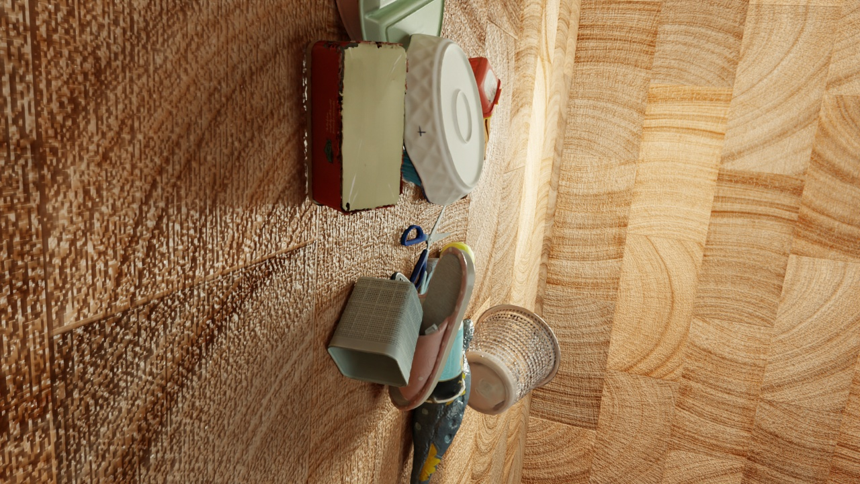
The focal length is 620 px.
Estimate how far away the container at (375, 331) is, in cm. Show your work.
Edge pixels: (375, 277), (375, 383)
Physical size parallel to the image plane ≈ 13.5 cm
Size in the image = 383 − 277 = 106 px
Distance = focal length × physical size / size in the image = 620 × 13.5 / 106 = 79.0 cm
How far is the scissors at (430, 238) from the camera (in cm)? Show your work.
Edge pixels: (444, 205), (411, 282)
Physical size parallel to the image plane ≈ 13.6 cm
Size in the image = √((444 − 411)² + (282 − 205)²) = 84 px
Distance = focal length × physical size / size in the image = 620 × 13.6 / 84 = 100.4 cm
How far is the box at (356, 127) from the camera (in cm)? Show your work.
Edge pixels: (356, 42), (356, 211)
Physical size parallel to the image plane ≈ 17.1 cm
Size in the image = 211 − 42 = 169 px
Distance = focal length × physical size / size in the image = 620 × 17.1 / 169 = 62.7 cm
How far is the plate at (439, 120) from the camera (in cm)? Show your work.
Edge pixels: (443, 38), (443, 205)
Physical size parallel to the image plane ≈ 20.0 cm
Size in the image = 205 − 38 = 167 px
Distance = focal length × physical size / size in the image = 620 × 20.0 / 167 = 74.3 cm
